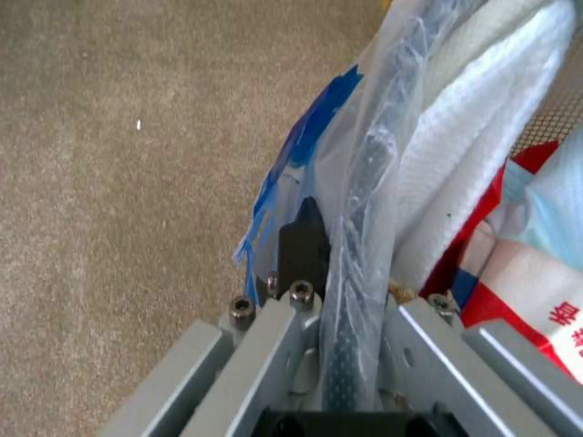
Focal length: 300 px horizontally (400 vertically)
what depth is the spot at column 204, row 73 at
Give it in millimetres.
It's roughly 454 millimetres from the lens.
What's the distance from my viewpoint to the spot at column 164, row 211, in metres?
Looks like 0.382 metres.
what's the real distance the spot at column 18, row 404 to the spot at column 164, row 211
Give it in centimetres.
I'd say 20.3 centimetres.
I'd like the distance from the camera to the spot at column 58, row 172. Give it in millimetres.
365 millimetres, roughly.
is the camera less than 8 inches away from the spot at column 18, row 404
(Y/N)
N.
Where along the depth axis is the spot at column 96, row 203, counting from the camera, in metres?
Looks like 0.365 metres.
